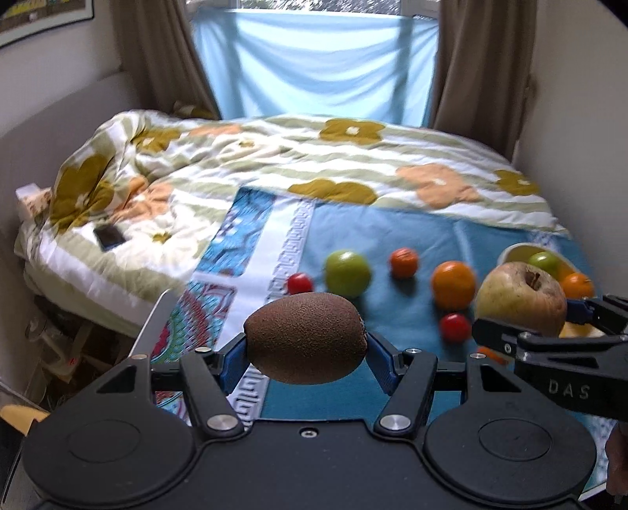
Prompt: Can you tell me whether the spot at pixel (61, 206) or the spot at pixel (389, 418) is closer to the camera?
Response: The spot at pixel (389, 418) is closer to the camera.

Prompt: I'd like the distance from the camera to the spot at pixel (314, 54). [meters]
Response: I'd say 1.239 m.

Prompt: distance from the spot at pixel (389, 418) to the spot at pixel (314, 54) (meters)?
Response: My estimate is 1.671 m.

